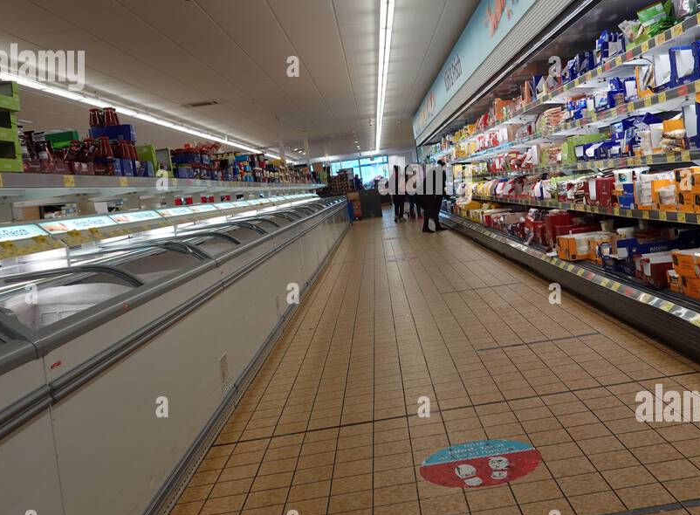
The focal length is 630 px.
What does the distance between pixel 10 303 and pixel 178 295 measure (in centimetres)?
86

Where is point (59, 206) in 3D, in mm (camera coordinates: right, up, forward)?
(-2582, 475, 5977)

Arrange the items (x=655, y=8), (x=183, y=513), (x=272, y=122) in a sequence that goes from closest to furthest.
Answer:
(x=183, y=513), (x=655, y=8), (x=272, y=122)

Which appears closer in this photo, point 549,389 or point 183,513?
point 183,513

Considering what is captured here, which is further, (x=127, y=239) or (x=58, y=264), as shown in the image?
(x=127, y=239)

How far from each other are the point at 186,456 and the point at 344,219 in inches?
642

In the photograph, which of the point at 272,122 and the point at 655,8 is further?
the point at 272,122

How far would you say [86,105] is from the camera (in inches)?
494

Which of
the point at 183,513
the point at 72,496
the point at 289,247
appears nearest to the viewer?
the point at 72,496

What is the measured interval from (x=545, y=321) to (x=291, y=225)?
10.0 ft

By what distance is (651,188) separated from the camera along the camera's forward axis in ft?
12.6

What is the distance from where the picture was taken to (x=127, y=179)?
4272 millimetres

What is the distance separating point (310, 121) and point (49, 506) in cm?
1976

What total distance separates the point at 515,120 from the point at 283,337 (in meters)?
4.76

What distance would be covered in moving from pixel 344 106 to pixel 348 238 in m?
5.32

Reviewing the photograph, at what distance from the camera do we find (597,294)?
455 centimetres

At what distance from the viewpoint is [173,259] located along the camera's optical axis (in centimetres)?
325

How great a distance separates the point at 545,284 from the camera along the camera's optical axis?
6.09 m

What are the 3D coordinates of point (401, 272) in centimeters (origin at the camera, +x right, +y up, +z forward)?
(67, -19, 801)

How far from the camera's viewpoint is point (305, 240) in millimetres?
7596

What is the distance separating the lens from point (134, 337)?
234 cm

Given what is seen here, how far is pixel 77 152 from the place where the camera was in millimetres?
4031

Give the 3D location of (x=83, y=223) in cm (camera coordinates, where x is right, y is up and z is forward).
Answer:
(-158, 21, 397)
